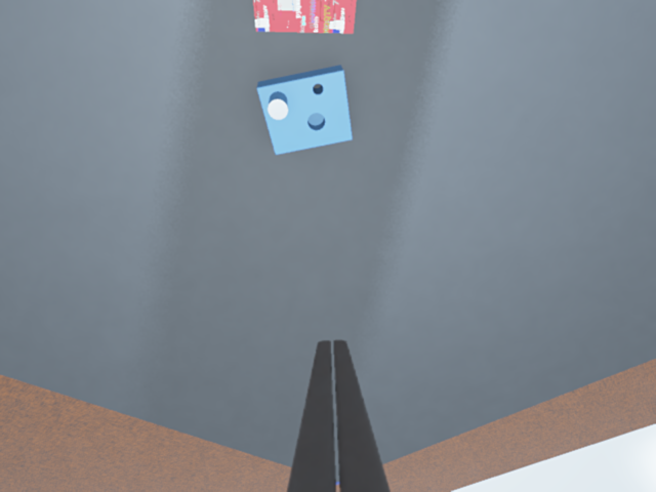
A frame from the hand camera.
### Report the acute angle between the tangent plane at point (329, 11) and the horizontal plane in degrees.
10

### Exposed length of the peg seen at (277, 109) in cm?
2

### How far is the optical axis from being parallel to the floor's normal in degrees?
40

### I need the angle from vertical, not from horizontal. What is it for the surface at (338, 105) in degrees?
90

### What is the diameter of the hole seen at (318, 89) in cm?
1

